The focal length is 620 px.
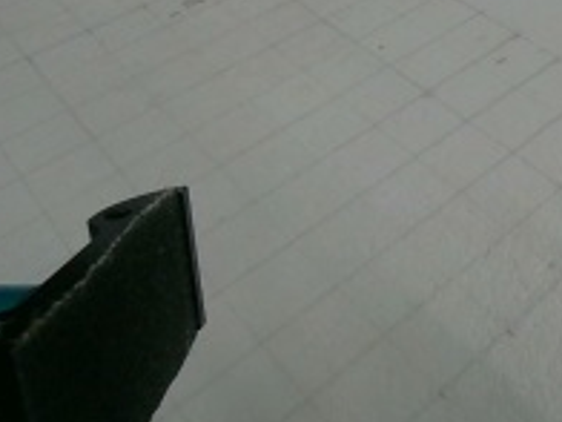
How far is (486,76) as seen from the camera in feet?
0.698

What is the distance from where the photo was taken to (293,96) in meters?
0.221

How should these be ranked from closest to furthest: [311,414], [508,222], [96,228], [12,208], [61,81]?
[96,228]
[311,414]
[508,222]
[12,208]
[61,81]

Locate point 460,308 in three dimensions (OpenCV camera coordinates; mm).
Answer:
(47, 26, 159)

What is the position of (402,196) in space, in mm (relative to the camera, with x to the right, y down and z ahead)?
(37, -4, 186)

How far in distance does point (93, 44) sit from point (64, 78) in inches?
0.82

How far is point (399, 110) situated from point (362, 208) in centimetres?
4.3

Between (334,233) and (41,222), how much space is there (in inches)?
3.47

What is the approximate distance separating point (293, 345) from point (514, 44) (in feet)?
0.463

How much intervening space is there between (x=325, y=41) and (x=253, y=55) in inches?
1.09

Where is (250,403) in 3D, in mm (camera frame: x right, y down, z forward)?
(-6, 46, 155)

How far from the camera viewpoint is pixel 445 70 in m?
0.218

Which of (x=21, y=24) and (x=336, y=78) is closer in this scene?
(x=336, y=78)

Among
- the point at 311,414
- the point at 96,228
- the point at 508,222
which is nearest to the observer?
the point at 96,228

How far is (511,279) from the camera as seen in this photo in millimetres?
162

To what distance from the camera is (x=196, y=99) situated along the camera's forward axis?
228mm

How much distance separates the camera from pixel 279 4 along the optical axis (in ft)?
0.845

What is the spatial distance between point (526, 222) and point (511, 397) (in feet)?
0.175

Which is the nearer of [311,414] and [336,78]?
[311,414]

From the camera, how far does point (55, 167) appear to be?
217mm

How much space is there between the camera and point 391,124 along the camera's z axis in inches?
8.08

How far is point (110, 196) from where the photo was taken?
0.205 meters

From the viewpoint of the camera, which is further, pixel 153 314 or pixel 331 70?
pixel 331 70
